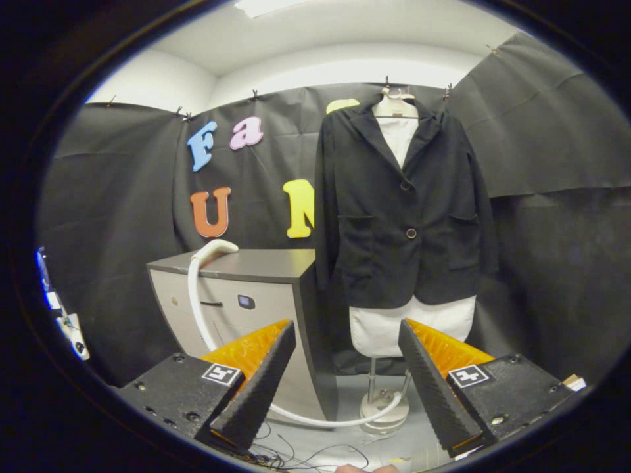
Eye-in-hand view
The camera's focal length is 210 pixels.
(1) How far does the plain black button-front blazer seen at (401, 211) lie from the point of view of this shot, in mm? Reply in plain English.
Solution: The z-distance from the camera to the plain black button-front blazer seen at (401, 211) is 448 millimeters.
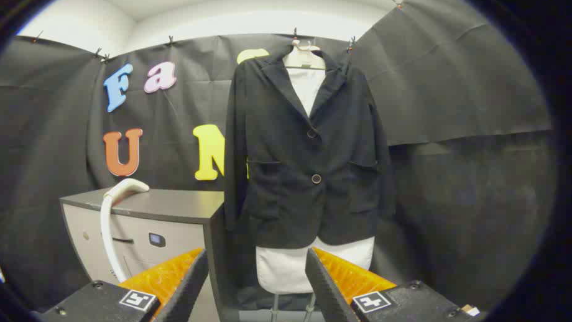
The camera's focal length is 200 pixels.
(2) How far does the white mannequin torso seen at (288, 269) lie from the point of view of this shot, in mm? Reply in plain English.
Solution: The z-distance from the camera to the white mannequin torso seen at (288, 269) is 472 millimeters.
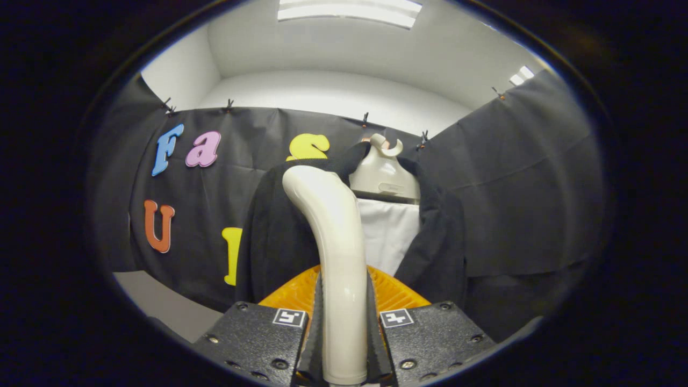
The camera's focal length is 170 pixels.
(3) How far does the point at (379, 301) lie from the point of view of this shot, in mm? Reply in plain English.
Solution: The z-distance from the camera to the point at (379, 301) is 80 millimeters.
